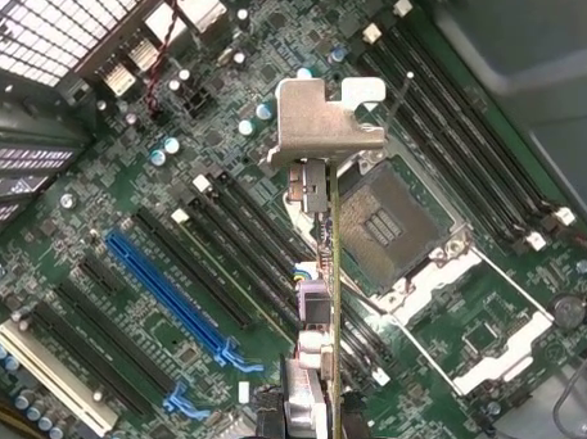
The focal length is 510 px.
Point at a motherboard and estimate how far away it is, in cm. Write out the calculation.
Location: (139, 293)
Edge pixels: (106, 96), (488, 424)
Size in pixels = √((488 − 106)² + (424 − 96)²) = 503 px
Physical size ≈ 29.5 cm
Distance = focal length × physical size / size in pixels = 510 × 29.5 / 503 = 29.9 cm
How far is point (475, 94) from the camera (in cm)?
27.8
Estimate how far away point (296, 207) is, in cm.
28.3
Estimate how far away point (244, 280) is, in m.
0.290
